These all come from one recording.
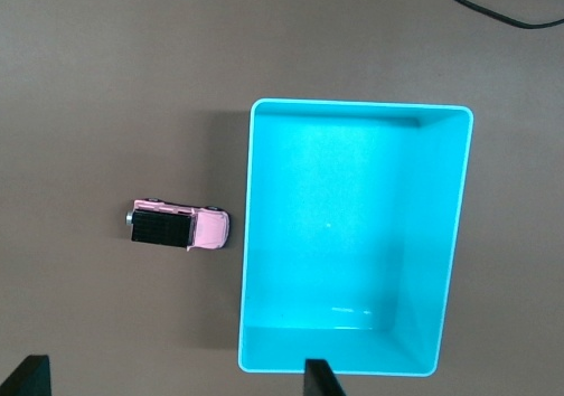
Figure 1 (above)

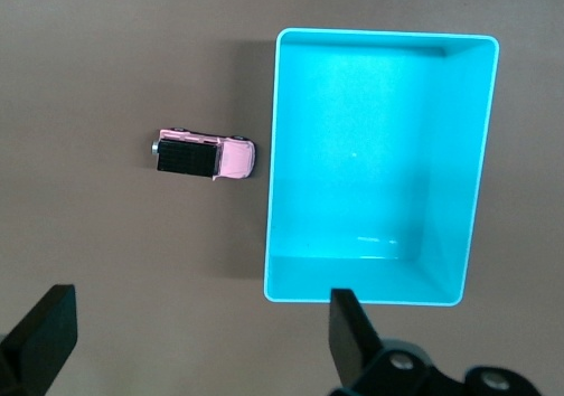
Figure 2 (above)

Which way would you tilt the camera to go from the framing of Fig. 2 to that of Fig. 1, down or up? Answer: up
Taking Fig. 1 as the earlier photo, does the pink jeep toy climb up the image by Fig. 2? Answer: yes
